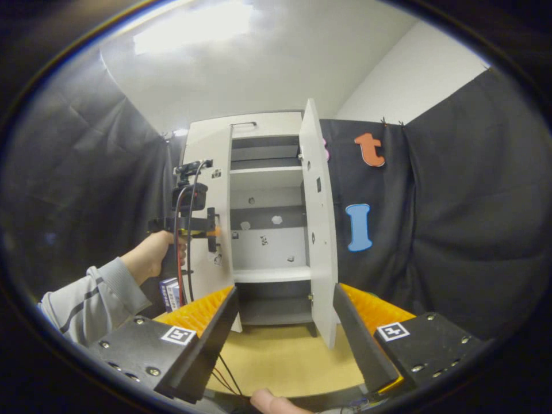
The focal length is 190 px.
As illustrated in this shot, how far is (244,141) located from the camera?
0.722 m

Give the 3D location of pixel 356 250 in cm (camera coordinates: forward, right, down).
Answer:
(97.8, 46.7, 29.0)

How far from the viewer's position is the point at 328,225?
0.383 metres

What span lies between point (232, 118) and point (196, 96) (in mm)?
1717

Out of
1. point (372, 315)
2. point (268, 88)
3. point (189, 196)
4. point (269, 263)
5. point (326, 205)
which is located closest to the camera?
point (372, 315)

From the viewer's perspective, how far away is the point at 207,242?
0.550 m

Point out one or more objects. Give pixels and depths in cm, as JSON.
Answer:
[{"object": "cabinet", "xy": [268, 230], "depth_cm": 93.1}]

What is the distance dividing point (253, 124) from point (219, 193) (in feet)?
1.240

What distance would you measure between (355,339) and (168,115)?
2.878 metres

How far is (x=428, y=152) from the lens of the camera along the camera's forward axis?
0.835 metres

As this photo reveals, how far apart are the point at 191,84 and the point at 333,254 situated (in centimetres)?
234.2

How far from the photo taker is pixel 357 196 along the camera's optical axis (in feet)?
3.346

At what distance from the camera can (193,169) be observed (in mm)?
366

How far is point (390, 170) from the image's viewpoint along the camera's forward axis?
3.370ft

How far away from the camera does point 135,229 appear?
0.816 meters

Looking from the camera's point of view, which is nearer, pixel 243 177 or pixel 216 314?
pixel 216 314

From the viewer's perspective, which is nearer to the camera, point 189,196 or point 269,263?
point 189,196

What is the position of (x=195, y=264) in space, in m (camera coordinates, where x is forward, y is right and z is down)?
(0.554, -0.275, 0.216)
